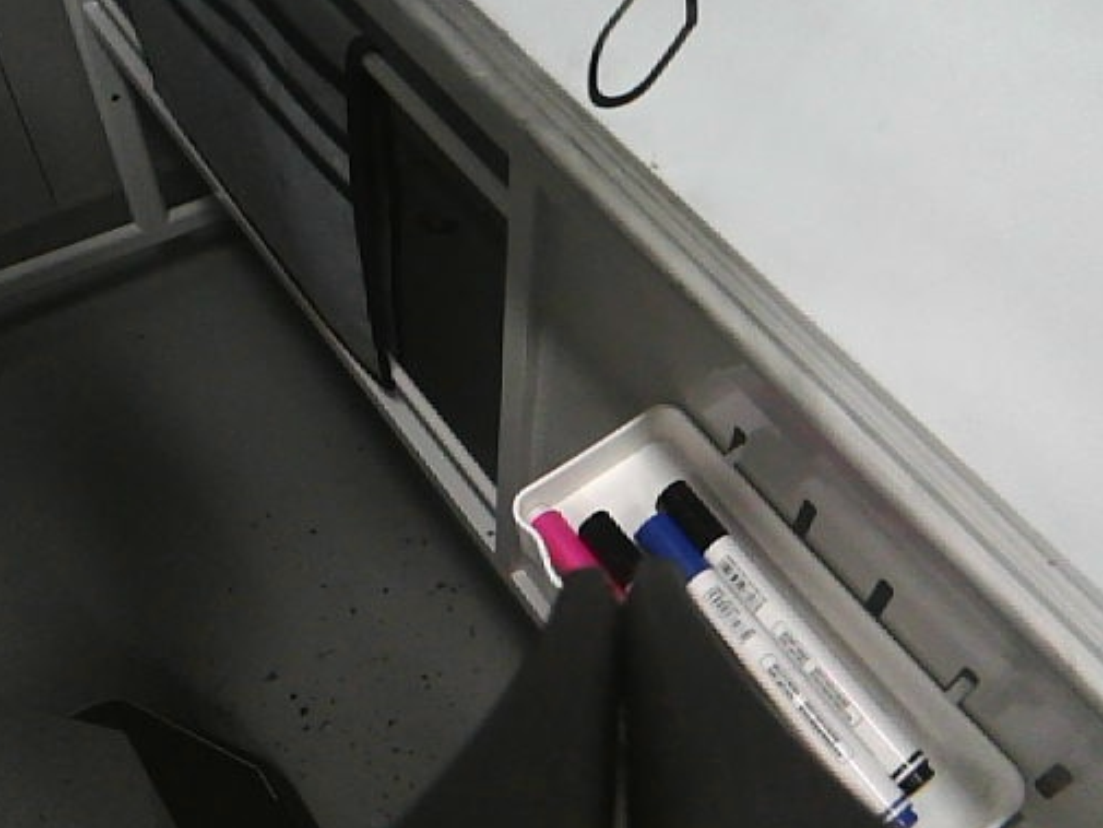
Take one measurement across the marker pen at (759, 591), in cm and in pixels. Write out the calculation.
Physical span ≈ 14.1 cm
Edges: (668, 486), (924, 782)
Span in pixels = √((924 - 668)² + (782 - 486)²) = 391 px
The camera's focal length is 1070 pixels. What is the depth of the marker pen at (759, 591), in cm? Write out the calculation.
Depth = focal length × physical span / span in pixels = 1070 × 14.1 / 391 = 38.6 cm
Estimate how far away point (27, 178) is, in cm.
122.2
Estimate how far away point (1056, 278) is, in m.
0.265
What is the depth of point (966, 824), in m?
0.363
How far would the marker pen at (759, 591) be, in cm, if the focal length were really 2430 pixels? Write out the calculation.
Depth = focal length × physical span / span in pixels = 2430 × 14.1 / 391 = 87.6 cm
